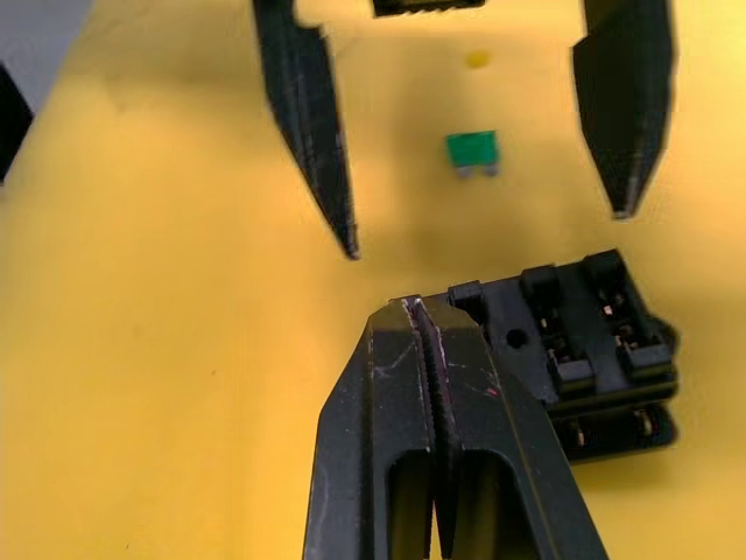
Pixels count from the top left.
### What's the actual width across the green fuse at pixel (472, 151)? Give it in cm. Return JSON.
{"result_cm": 1.7}

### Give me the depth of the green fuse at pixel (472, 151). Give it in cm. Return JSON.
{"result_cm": 16.2}

